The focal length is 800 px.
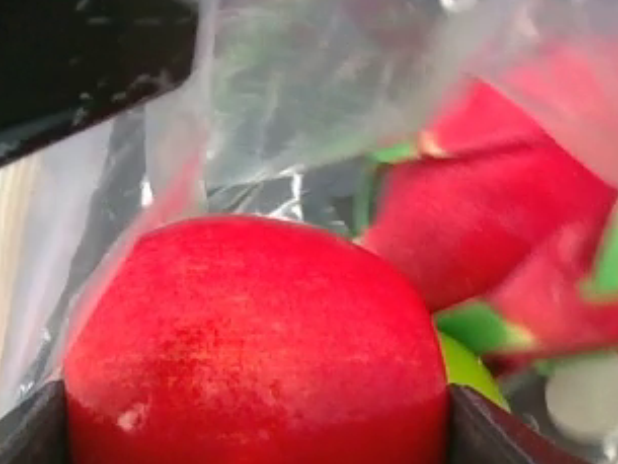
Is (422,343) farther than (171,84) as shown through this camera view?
Yes

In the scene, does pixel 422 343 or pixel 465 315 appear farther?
pixel 465 315

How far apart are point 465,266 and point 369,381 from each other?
0.10 metres

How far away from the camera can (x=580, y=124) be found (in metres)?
0.22

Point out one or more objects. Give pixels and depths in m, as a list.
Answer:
- red round fruit [254, 416]: 0.117 m
- red green-topped fruit [527, 244]: 0.210 m

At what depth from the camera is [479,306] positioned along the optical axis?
0.710 ft

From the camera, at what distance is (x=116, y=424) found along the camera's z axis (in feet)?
0.39

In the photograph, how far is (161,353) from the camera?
0.12 meters

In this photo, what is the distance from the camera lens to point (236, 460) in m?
0.12

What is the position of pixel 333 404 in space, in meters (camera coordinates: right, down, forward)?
(0.004, 0.026, 0.120)

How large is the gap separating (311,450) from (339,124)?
0.745 feet

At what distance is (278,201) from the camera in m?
0.34

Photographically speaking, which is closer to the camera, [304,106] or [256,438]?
[256,438]

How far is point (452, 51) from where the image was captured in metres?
0.32

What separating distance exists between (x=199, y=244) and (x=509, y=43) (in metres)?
0.22

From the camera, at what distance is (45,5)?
7.1 cm

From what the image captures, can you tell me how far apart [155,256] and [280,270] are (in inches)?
0.86

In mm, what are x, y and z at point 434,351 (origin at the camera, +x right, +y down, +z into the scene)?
(21, 20, 135)
